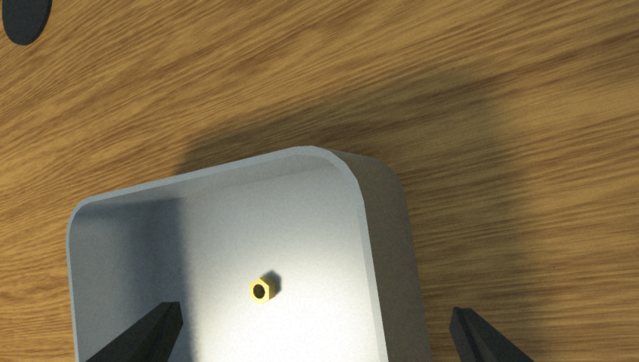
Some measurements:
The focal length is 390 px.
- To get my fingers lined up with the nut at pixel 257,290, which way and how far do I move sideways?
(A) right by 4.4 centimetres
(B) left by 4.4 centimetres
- B
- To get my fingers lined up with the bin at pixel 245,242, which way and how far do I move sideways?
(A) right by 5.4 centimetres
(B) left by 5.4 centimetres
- B
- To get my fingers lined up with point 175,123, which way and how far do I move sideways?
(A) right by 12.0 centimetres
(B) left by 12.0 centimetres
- B
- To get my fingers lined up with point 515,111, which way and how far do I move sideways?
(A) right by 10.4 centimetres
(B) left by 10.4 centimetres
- A
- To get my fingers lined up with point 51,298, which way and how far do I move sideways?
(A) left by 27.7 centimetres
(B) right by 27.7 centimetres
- A
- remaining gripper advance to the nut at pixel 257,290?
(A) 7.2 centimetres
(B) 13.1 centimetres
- B
